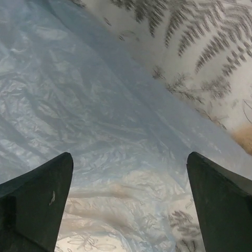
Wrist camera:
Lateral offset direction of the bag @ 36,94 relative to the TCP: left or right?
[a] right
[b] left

b

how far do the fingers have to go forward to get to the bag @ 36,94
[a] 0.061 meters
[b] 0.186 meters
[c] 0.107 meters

a

